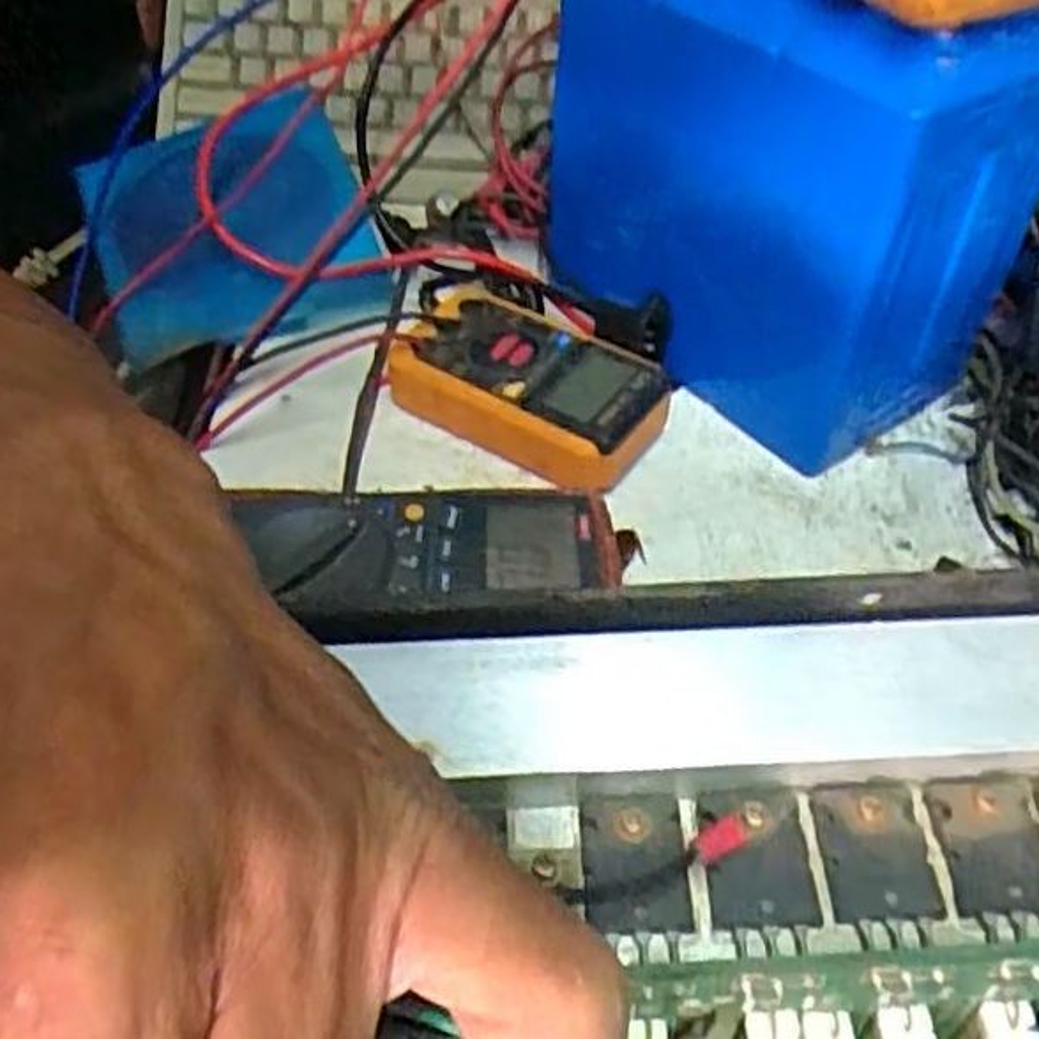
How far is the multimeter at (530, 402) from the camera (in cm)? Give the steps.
Opposite edges: (399, 332), (644, 454)
Physical span ≈ 11.8 cm
Apparent span = √((644 − 399)² + (454 − 332)²) = 274 px
Focal length ≈ 1040 px
Distance = focal length × physical span / apparent span = 1040 × 11.8 / 274 = 44.8 cm
